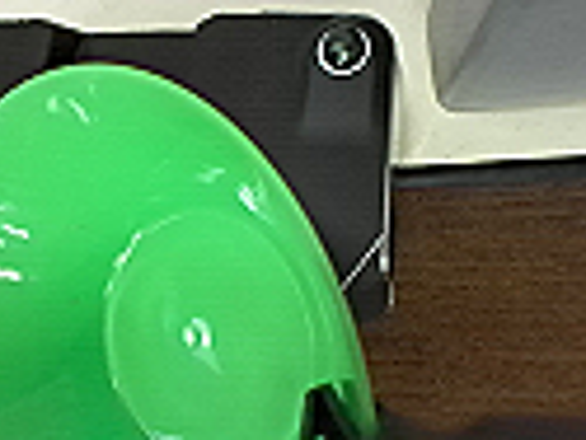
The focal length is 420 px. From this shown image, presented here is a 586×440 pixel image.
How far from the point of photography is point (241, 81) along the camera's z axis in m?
0.453

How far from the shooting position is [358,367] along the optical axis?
0.123 m

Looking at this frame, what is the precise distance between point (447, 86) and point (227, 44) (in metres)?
0.334

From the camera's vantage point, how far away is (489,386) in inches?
25.27

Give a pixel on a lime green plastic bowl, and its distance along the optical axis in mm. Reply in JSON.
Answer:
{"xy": [119, 269], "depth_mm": 183}

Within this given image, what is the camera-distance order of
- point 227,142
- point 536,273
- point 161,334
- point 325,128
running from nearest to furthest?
point 227,142 < point 161,334 < point 325,128 < point 536,273

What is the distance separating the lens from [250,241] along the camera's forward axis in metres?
0.161

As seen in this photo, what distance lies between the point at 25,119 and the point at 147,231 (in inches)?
2.48

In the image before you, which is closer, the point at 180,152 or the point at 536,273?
the point at 180,152

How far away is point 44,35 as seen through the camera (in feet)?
1.688

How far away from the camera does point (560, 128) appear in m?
0.658

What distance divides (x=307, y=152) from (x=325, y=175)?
31 mm

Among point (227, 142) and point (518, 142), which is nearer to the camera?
point (227, 142)

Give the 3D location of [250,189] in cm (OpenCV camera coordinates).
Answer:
(-1.5, -1.1, 15.1)

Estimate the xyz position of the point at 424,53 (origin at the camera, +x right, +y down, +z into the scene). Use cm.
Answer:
(20.8, -26.6, 68.3)

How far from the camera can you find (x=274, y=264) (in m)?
0.153

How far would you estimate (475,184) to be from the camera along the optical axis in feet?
2.241

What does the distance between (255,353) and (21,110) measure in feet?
0.420
